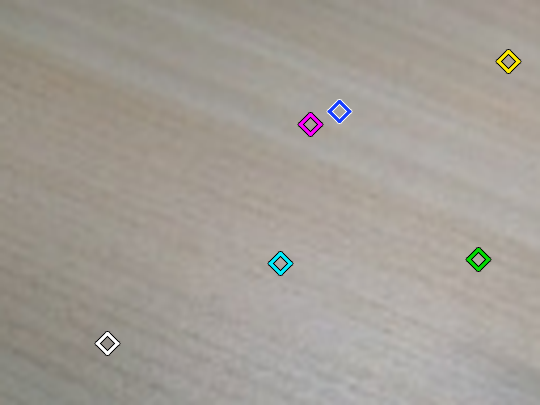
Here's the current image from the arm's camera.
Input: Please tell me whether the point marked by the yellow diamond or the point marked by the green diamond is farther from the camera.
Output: the point marked by the yellow diamond
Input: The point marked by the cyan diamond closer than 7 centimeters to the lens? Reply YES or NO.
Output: NO
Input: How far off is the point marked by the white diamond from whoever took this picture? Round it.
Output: 11 centimeters
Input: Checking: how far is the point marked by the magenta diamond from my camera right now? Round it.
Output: 14 centimeters
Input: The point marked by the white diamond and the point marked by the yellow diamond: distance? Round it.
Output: 8 centimeters
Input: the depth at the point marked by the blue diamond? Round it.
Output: 14 centimeters
